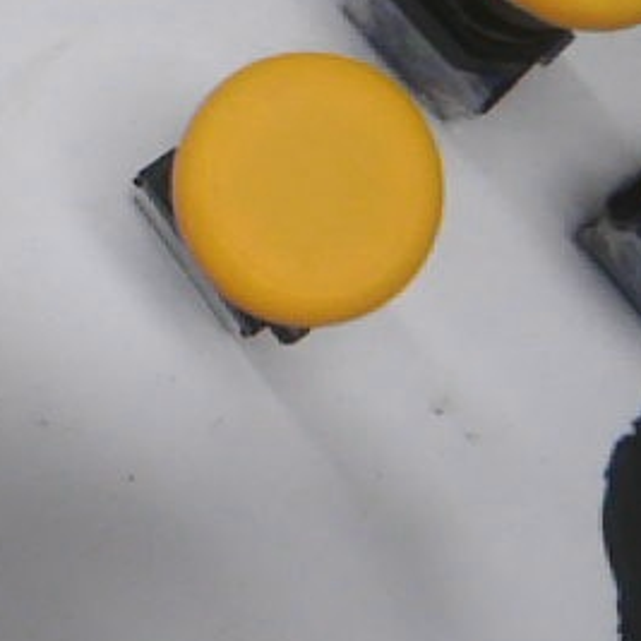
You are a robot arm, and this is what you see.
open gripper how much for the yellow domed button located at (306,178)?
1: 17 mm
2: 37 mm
2
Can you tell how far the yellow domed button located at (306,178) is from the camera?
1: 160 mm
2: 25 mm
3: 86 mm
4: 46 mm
1
